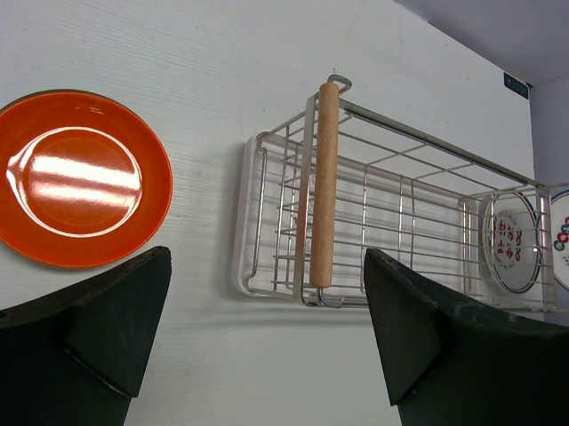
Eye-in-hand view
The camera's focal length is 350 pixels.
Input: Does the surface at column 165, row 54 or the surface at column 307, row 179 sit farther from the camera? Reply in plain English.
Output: The surface at column 165, row 54 is farther.
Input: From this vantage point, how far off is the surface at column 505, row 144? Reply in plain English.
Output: The camera is 72.7 cm from the surface at column 505, row 144.
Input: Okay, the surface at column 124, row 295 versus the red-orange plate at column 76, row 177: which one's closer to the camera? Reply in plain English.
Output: The nearer one is the surface at column 124, row 295.
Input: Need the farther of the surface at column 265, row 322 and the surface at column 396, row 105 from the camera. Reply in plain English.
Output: That would be the surface at column 396, row 105.
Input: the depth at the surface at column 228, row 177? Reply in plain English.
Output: Looks like 39.5 cm.
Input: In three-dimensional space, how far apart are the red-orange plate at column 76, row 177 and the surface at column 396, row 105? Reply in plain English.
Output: Best guess: 46.9 cm.
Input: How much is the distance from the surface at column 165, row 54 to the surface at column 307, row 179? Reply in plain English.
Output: Somewhere around 22.7 cm.
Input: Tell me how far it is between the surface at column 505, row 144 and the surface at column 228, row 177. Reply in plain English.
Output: It comes to 63.9 cm.
